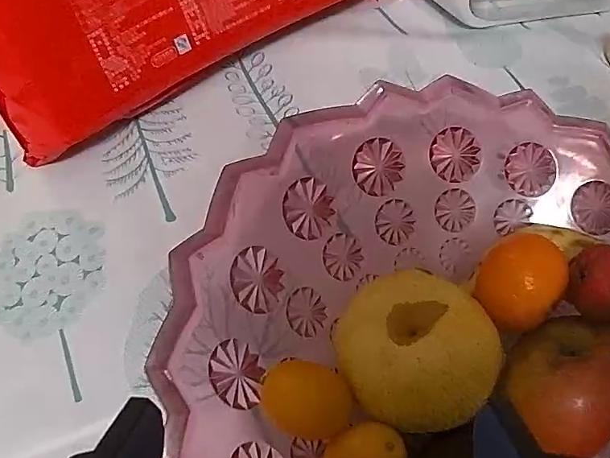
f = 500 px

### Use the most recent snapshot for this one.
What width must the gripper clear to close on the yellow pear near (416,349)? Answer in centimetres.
6.9

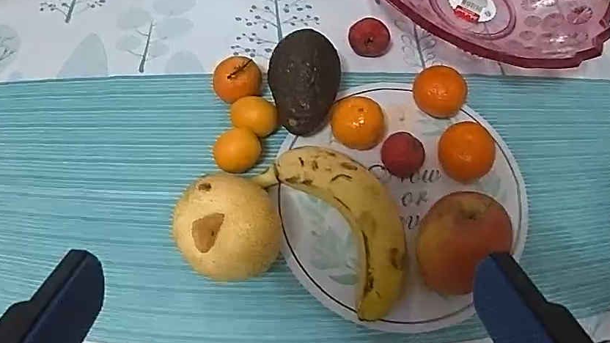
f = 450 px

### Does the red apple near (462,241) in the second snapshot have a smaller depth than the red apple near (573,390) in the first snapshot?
no

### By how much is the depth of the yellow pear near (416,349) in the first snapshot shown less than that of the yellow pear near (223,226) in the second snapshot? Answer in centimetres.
8.0

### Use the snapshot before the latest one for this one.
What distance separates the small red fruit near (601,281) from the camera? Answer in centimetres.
18.5

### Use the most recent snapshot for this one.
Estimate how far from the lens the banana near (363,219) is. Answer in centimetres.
29.6

